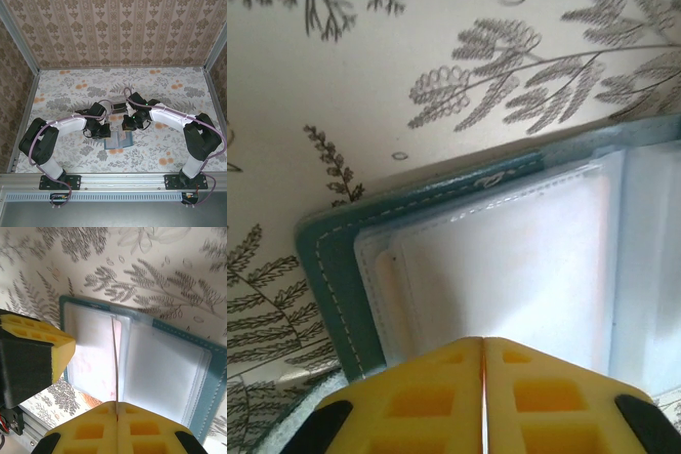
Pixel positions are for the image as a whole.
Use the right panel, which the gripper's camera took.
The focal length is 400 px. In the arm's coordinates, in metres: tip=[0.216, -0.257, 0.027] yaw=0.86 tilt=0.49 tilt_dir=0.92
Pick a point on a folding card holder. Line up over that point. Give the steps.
Folding card holder: at (340, 280)
Where the gripper would land: (468, 333)
Offset right in the picture ≈ -0.027 m
Offset up in the picture ≈ 0.022 m
Picture right, in the arm's axes = (cos(yaw), sin(yaw)) = (cos(0.86), sin(0.86)) = (0.652, 0.758)
Picture up, in the arm's axes = (-sin(yaw), cos(yaw)) = (-0.758, 0.652)
Move = offset right * picture right + offset up * picture up = -0.027 * (0.652, 0.758) + 0.022 * (-0.758, 0.652) = (-0.034, -0.006) m
New position = tip + move = (0.216, -0.257) + (-0.034, -0.006) = (0.182, -0.263) m
Length of the move = sqrt((-0.034)^2 + (-0.006)^2) = 0.035 m
Lined up to begin with (within 0.02 m)? 0.035 >= 0.02, so no
